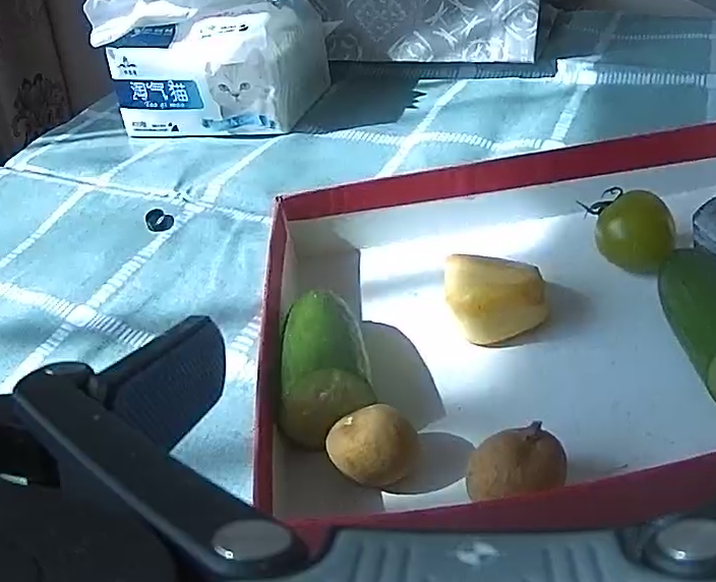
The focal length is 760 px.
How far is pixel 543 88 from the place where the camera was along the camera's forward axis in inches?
19.45

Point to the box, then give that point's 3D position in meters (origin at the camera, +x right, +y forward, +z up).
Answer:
(500, 169), at (0.067, 0.351, 0.057)

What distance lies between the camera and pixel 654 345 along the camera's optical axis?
0.278m

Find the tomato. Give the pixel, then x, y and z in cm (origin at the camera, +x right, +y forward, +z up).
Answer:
[635, 230], at (11.4, 30.0, 2.3)

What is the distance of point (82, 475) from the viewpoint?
82mm

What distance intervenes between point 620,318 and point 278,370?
13.6cm

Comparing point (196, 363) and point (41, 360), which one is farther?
point (41, 360)

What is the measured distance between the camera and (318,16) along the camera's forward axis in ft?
1.704

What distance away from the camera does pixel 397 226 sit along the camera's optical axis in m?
0.360

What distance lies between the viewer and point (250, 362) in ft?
1.041

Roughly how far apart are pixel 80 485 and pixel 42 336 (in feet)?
0.956

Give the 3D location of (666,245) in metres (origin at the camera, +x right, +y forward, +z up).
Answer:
(0.128, 0.298, 0.016)

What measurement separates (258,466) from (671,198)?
0.233 metres

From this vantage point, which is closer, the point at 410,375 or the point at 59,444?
the point at 59,444

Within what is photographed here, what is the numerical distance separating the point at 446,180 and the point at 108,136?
0.295 m

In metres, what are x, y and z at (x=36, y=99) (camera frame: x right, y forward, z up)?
(-0.516, 1.096, 0.276)

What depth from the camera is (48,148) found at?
0.529m

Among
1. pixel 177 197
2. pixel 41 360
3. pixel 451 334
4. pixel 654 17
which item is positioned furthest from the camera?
pixel 654 17

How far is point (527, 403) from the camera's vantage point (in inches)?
10.58
